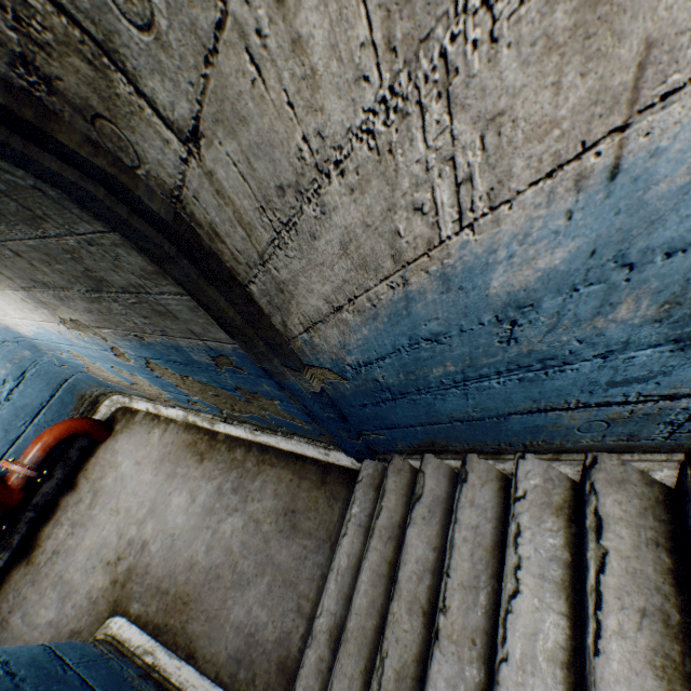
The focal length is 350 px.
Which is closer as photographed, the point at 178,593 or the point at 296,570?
the point at 296,570

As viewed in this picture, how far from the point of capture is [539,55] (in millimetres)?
463

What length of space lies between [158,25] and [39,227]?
108cm

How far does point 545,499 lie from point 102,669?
2728mm

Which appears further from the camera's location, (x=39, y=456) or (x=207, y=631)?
(x=39, y=456)

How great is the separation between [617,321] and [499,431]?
82 cm

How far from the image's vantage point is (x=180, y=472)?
3.29 metres

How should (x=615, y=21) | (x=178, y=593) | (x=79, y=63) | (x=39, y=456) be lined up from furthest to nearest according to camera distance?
1. (x=39, y=456)
2. (x=178, y=593)
3. (x=79, y=63)
4. (x=615, y=21)

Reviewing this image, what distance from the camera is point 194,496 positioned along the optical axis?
3092 millimetres

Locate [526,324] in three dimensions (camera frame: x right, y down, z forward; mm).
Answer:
(469, -55, 896)

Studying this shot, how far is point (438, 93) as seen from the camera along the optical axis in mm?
536

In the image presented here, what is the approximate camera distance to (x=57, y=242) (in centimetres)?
134

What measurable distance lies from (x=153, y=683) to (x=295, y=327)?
2.53 metres

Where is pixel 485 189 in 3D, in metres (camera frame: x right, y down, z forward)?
(0.26, -0.29, 0.64)

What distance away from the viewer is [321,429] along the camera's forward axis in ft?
7.49

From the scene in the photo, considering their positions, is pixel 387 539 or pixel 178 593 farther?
pixel 178 593

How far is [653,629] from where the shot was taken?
1.04 meters

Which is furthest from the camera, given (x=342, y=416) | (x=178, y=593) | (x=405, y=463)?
(x=178, y=593)

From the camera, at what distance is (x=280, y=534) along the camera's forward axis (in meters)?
2.65

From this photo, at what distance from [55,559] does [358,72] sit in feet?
14.7

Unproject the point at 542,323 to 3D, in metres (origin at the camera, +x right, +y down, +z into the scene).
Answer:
(0.50, -0.06, 0.87)

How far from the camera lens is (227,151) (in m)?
0.74

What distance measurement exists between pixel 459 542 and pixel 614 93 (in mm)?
1728
